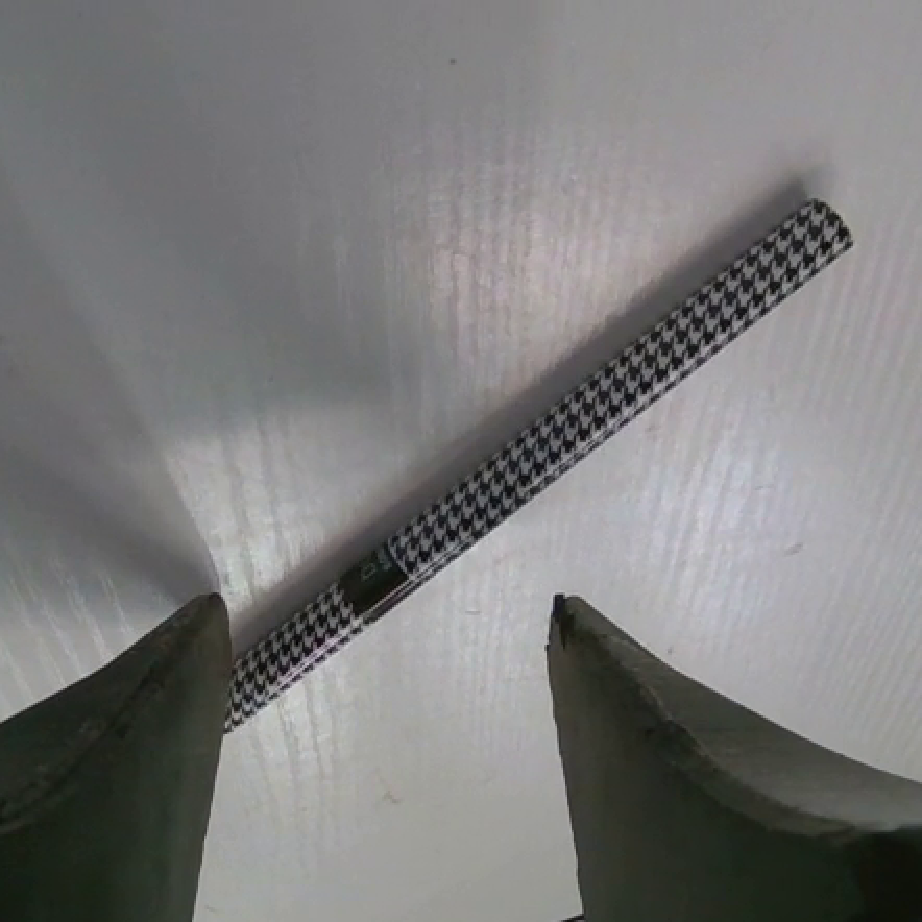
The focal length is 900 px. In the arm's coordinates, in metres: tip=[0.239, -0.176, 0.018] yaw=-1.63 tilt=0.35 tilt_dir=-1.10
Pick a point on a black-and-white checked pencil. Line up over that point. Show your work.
Black-and-white checked pencil: at (806, 240)
Where the gripper would land: (375, 581)
Gap right in the image: about 0.071 m
Gap up in the image: about 0.052 m
Image right, in the arm's axes = (cos(yaw), sin(yaw)) = (cos(-1.63), sin(-1.63)) = (-0.059, -0.998)
Image up, in the arm's axes = (-sin(yaw), cos(yaw)) = (0.998, -0.059)
Move = gap right * image right + gap up * image up = 0.071 * (-0.059, -0.998) + 0.052 * (0.998, -0.059) = (0.048, -0.074) m
Target = tip + move = (0.239, -0.176) + (0.048, -0.074) = (0.287, -0.250) m
Length of the move = sqrt(0.048^2 + (-0.074)^2) = 0.088 m
Already lined up (within 0.02 m)? 0.088 >= 0.02, so no
